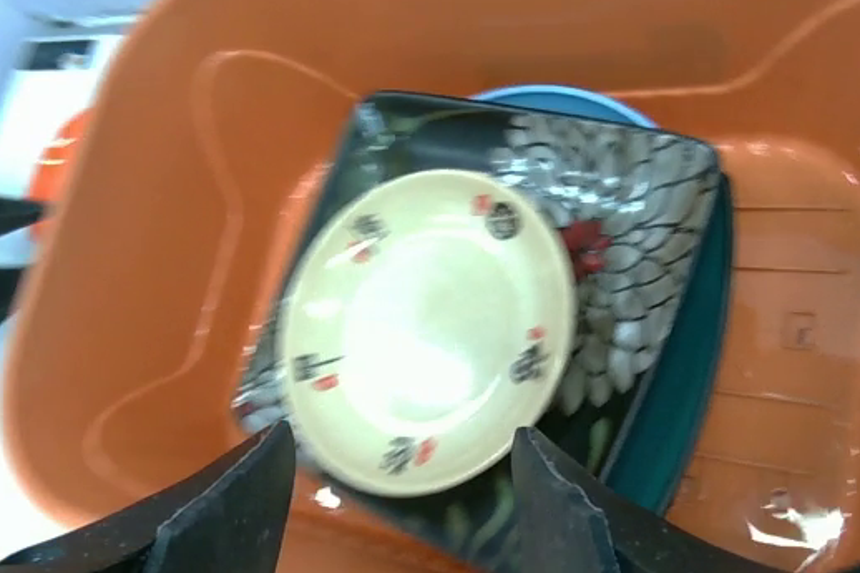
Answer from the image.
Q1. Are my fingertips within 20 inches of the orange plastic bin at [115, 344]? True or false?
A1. true

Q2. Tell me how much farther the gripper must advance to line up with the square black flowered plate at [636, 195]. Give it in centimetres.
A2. 14.5 centimetres

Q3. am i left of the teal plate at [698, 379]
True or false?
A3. true

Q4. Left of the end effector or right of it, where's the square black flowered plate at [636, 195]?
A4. right

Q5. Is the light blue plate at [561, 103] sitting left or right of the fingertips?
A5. right

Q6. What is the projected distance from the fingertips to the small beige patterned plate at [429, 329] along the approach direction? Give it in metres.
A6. 0.127 metres

